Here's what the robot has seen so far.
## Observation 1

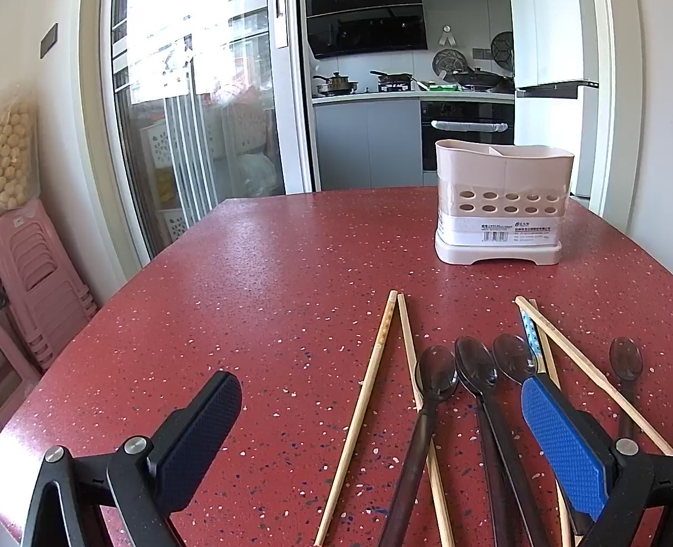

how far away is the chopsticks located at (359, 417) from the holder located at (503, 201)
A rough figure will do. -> 26 centimeters
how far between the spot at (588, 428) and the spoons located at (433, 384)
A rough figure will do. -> 16 centimeters
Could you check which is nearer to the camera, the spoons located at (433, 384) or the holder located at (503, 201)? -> The spoons
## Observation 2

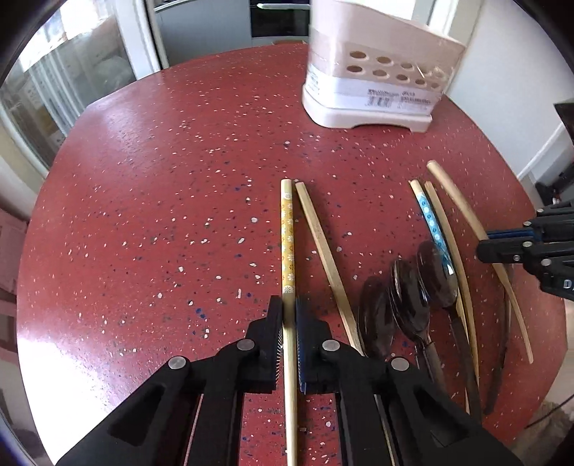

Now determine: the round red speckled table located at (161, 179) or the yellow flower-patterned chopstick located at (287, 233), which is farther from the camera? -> The round red speckled table
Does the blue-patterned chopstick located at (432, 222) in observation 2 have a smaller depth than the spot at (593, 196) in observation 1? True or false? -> True
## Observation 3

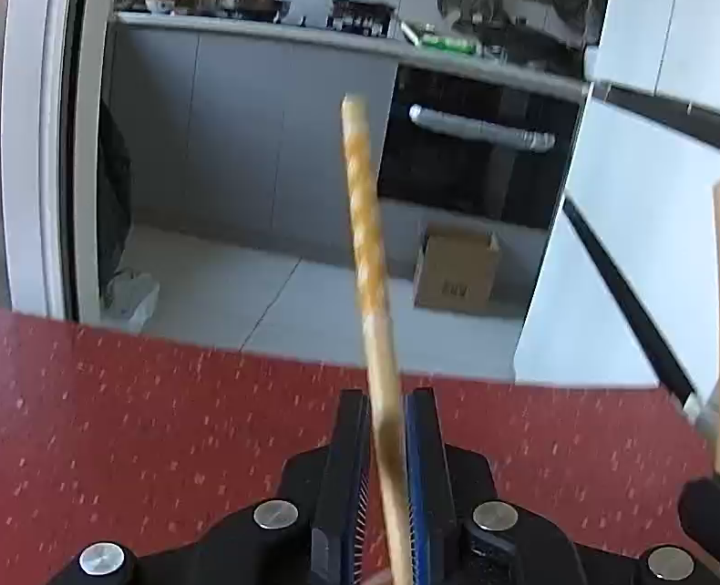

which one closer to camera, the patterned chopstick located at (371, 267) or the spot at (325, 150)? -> The patterned chopstick located at (371, 267)
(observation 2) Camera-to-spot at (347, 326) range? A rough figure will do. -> 12 centimeters
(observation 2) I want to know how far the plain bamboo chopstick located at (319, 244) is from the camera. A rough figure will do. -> 14 centimeters
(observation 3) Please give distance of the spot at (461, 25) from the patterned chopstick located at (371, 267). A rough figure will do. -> 220 centimeters
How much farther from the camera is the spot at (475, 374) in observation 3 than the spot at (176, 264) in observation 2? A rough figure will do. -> 137 centimeters
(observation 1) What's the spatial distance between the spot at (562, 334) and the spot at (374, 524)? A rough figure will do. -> 20 centimeters
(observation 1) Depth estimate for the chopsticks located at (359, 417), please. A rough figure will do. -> 20 centimeters
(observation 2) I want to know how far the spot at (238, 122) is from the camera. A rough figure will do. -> 20 centimeters
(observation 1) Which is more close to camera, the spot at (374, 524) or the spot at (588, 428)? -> The spot at (588, 428)
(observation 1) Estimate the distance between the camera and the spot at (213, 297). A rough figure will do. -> 37 centimeters
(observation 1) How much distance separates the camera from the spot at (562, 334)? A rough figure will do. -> 22 centimeters
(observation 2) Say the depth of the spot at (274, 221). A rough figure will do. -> 15 centimeters
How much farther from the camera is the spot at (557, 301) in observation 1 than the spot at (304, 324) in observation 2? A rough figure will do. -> 18 centimeters
